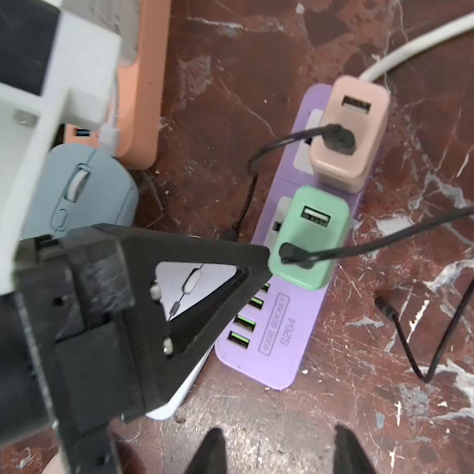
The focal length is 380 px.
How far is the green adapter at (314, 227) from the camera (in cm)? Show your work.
Actual size ≈ 4.0 cm
Edges: (293, 283), (328, 193)
Apparent size = √((328 − 293)² + (283 − 193)²) = 97 px
Depth = focal length × actual size ÷ apparent size = 380 × 4.0 ÷ 97 = 15.7 cm
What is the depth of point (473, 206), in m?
0.224
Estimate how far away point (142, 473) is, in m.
0.251
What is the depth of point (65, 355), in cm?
10.5
